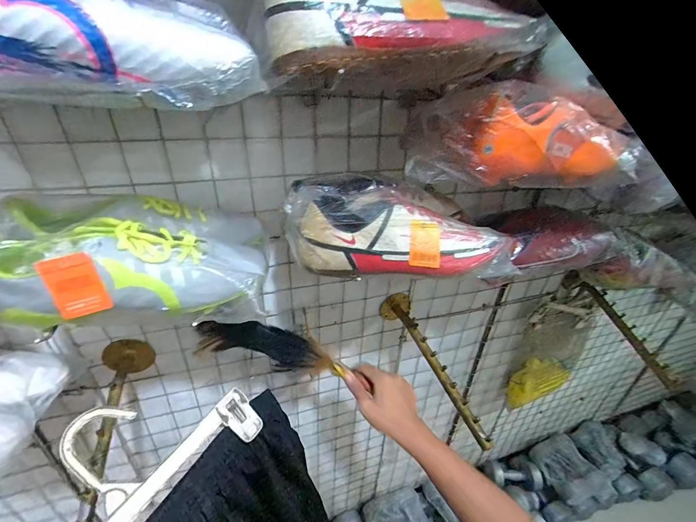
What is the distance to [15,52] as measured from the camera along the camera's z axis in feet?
0.655

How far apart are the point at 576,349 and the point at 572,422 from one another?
1.800 feet

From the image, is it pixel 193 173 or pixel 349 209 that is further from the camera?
pixel 193 173

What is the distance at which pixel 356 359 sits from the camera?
71.2cm

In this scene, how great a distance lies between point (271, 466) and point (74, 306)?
292mm

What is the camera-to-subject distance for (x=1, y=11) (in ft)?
0.612

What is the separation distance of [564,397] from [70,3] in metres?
1.536

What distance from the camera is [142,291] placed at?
0.303 metres

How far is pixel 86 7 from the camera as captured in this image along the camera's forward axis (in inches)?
7.88

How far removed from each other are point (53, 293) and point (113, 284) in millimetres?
46

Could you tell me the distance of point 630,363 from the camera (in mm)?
1213

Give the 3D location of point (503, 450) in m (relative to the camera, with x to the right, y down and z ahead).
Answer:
(0.601, 0.732, 1.222)

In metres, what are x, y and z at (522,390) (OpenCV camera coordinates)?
(0.512, 0.381, 0.929)

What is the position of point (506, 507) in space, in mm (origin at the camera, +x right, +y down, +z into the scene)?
(187, 291, 372)

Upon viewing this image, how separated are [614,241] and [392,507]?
3.415 feet

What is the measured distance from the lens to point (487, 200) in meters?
0.574

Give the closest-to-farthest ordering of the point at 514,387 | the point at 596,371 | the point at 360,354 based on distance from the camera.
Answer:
the point at 360,354 → the point at 514,387 → the point at 596,371

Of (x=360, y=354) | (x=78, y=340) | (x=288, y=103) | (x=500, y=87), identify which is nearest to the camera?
(x=500, y=87)

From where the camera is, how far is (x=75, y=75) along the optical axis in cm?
21.8

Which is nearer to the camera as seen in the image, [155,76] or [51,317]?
[155,76]

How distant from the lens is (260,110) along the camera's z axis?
1.365 feet

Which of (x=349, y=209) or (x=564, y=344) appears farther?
(x=564, y=344)

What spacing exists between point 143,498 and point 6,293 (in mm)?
220
